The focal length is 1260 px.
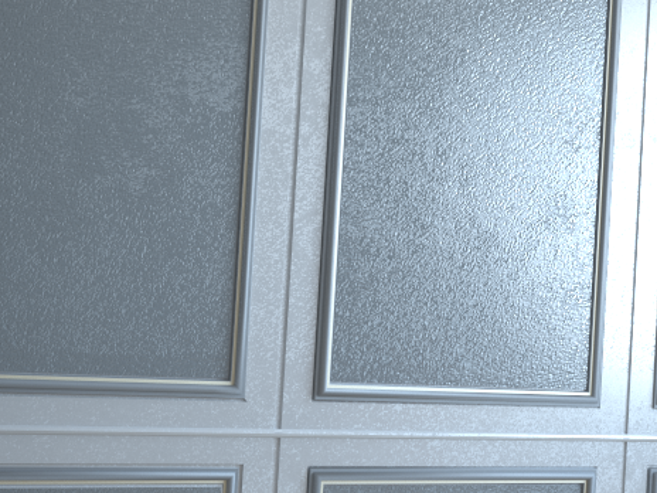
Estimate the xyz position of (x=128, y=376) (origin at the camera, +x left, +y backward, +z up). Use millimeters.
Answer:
(446, -2769, -289)

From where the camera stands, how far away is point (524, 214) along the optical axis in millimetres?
3278

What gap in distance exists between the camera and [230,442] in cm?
288

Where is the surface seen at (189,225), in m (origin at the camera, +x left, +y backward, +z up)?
(0.32, -2.84, 0.05)

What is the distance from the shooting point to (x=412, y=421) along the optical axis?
312cm

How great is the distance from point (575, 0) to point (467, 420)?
1.13 metres

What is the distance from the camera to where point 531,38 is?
10.8ft

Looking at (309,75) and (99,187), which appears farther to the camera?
(309,75)

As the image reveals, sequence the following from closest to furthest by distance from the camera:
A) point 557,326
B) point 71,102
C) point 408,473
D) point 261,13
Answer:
point 71,102 < point 261,13 < point 408,473 < point 557,326

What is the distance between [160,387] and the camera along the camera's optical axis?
2.79 meters

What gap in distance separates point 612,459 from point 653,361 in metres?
0.29

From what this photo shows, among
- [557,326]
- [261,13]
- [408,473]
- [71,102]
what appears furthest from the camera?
[557,326]

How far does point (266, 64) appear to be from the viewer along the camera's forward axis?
2933 mm

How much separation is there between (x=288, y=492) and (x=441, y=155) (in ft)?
2.98

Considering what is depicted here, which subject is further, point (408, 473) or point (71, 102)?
point (408, 473)

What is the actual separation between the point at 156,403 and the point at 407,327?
2.21ft

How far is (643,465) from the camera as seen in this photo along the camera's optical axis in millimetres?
3458

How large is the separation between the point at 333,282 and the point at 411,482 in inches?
21.1

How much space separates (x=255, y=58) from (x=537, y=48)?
808mm

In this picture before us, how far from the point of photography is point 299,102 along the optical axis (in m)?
2.98

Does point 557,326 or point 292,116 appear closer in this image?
point 292,116

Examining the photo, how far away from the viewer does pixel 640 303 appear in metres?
3.46

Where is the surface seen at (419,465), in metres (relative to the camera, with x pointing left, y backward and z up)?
(-0.22, -3.13, -0.54)
